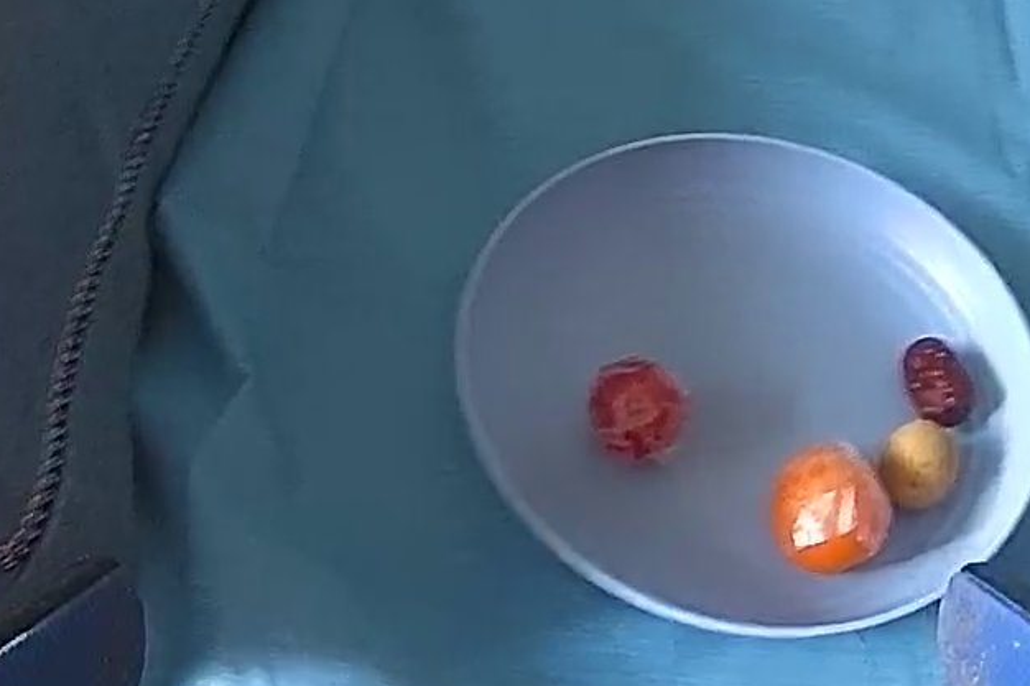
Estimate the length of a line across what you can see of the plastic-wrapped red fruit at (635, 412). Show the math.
Real size: about 3.1 cm
Endpoints: (624, 457), (649, 360)
Apparent size = sqrt((649 - 624)^2 + (457 - 360)^2) = 100 px
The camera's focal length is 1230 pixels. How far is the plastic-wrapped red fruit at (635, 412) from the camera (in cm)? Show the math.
Distance from the camera = focal length * real size / apparent size = 1230 * 3.1 / 100 = 38.1 cm
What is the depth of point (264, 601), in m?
0.330
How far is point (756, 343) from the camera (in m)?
0.412
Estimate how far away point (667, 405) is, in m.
0.372
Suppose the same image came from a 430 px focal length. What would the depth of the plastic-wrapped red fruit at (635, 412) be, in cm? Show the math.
Distance from the camera = focal length * real size / apparent size = 430 * 3.1 / 100 = 13.3 cm
